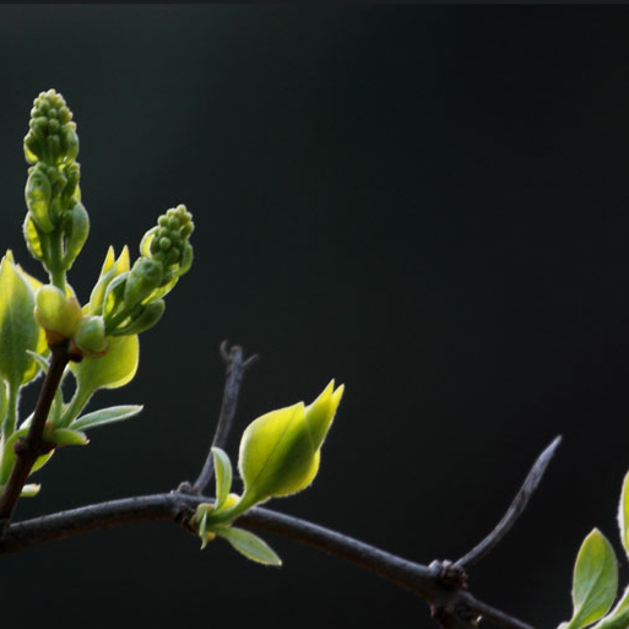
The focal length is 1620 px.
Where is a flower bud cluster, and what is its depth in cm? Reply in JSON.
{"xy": [54, 188], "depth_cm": 15.2}
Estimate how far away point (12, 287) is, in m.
0.17
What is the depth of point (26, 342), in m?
0.17
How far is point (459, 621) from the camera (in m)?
0.16
